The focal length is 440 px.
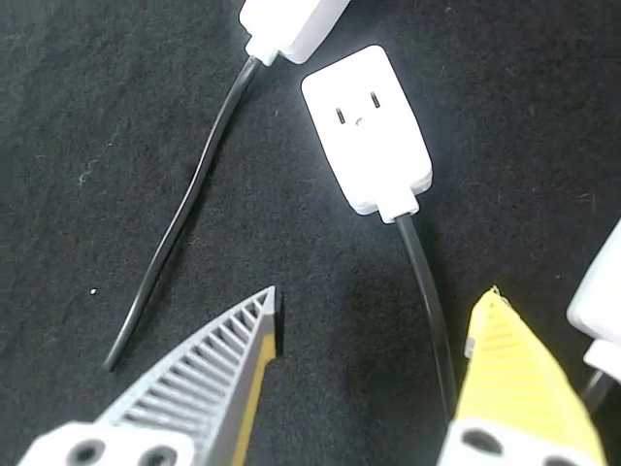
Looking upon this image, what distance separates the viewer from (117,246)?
188mm

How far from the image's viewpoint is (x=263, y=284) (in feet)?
0.539

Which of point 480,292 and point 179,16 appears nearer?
point 480,292

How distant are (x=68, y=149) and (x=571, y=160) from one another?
20.7 cm

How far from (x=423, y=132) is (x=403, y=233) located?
0.042 meters

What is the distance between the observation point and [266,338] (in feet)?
0.354

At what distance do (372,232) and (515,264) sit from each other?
0.047 meters

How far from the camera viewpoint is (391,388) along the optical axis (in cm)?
14.3

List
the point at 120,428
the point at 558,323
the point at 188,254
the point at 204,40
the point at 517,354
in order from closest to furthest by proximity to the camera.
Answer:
the point at 120,428
the point at 517,354
the point at 558,323
the point at 188,254
the point at 204,40

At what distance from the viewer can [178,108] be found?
0.637 feet

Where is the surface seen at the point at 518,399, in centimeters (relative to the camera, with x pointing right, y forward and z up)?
(4.0, 8.1, -3.2)

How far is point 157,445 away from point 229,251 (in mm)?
105

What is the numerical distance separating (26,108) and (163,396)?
20.0 centimetres

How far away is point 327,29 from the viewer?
6.87 inches

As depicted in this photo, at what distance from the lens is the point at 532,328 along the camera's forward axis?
13.5cm

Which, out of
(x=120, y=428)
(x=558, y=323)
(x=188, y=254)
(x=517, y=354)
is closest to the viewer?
(x=120, y=428)

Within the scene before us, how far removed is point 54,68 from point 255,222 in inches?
5.60

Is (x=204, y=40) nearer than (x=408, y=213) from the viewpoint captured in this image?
No

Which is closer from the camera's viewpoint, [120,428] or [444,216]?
[120,428]

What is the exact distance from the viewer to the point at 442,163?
0.154 metres

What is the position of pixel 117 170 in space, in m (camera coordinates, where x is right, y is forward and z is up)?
(-0.081, 0.197, 0.025)

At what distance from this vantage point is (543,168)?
144 mm

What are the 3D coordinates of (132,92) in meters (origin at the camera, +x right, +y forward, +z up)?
(-0.077, 0.204, 0.062)
